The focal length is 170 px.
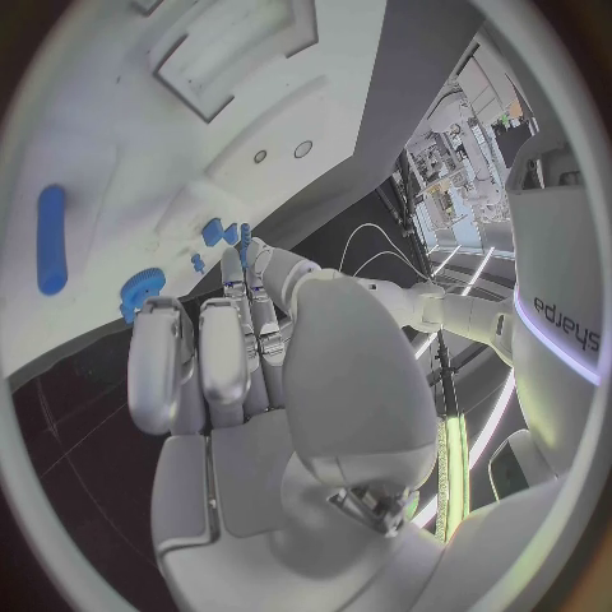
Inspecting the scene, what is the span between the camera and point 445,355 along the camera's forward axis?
523mm

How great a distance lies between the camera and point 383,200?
1.954 ft

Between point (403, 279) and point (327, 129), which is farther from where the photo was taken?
point (403, 279)

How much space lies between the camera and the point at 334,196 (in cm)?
40.1

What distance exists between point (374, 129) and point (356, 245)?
435 millimetres

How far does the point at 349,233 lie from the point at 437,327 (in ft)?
1.295

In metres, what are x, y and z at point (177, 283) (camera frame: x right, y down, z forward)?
(-0.214, -0.030, 0.257)

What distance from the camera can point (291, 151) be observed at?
15.1cm

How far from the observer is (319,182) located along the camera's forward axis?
272mm

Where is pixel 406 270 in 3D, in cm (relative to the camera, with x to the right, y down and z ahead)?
(43.1, -11.1, 62.1)

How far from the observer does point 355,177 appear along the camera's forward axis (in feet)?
1.137

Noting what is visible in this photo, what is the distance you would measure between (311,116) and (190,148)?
0.343 ft

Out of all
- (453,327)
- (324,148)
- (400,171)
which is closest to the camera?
(324,148)

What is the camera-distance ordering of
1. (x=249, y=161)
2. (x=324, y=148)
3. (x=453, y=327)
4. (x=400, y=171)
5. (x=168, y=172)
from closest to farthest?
(x=168, y=172)
(x=249, y=161)
(x=324, y=148)
(x=453, y=327)
(x=400, y=171)

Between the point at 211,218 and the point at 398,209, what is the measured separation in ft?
2.329

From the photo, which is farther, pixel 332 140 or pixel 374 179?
pixel 374 179

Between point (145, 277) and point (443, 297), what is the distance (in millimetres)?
623

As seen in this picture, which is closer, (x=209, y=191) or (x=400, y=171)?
(x=209, y=191)

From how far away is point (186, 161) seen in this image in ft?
0.296

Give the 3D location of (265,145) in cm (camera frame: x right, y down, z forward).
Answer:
(-3.0, -11.1, 12.5)

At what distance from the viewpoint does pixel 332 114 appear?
128 mm

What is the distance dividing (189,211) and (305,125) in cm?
12.6

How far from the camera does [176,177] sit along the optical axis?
95 mm
